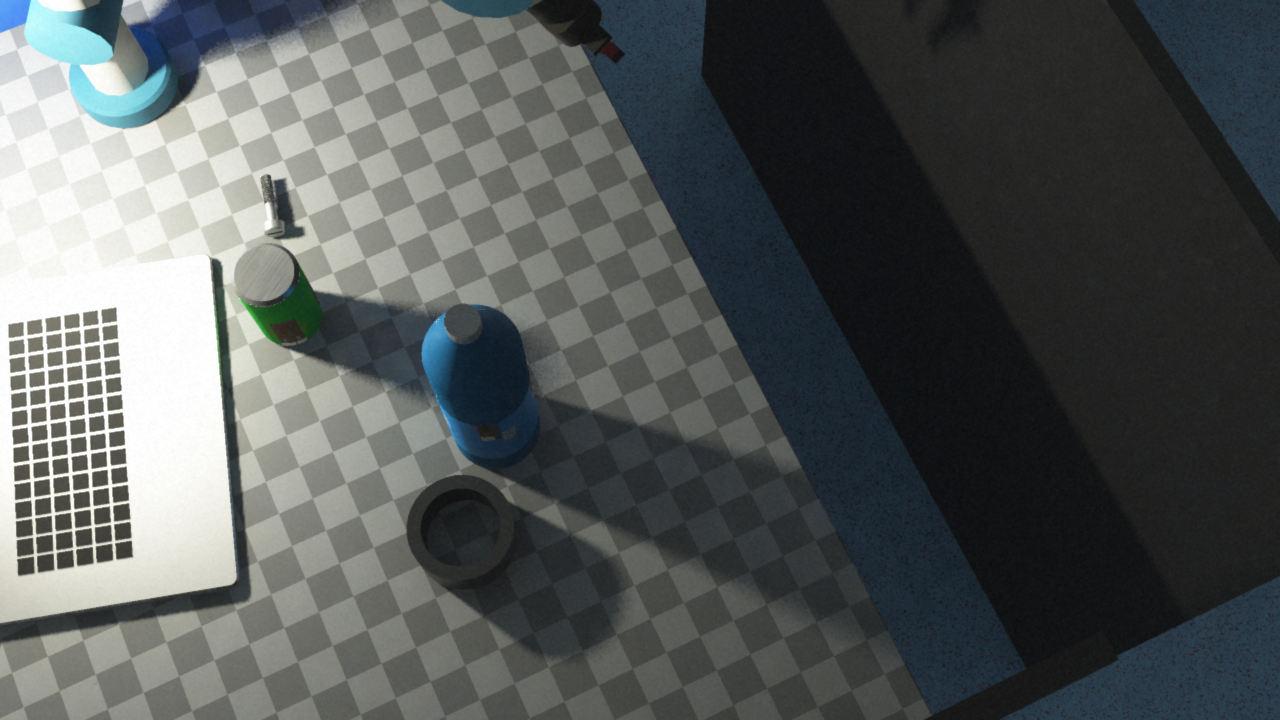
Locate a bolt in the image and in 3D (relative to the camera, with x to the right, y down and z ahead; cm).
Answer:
[271, 209], at (-38.6, -15.7, 162.7)

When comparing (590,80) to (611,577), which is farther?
(590,80)

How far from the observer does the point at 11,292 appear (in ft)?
5.261

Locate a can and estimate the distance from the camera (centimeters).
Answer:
(277,294), 148.4 centimeters

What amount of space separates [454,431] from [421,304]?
19.5cm

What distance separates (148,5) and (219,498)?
0.579 meters

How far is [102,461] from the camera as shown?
5.067 ft

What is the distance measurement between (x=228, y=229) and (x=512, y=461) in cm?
40.1

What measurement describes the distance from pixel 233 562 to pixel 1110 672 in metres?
1.360

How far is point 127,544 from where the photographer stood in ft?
4.979

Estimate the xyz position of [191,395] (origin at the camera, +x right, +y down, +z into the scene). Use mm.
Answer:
(-452, 36, 1567)

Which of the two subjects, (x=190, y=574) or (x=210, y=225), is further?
(x=210, y=225)

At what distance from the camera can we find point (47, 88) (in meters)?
1.693

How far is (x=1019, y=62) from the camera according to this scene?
1471mm

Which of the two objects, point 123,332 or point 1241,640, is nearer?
point 123,332

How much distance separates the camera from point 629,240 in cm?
163.3

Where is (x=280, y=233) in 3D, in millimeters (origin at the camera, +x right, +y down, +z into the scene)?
(-376, -132, 1628)

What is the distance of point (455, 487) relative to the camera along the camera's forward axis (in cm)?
149.9

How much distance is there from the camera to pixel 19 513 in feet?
5.013
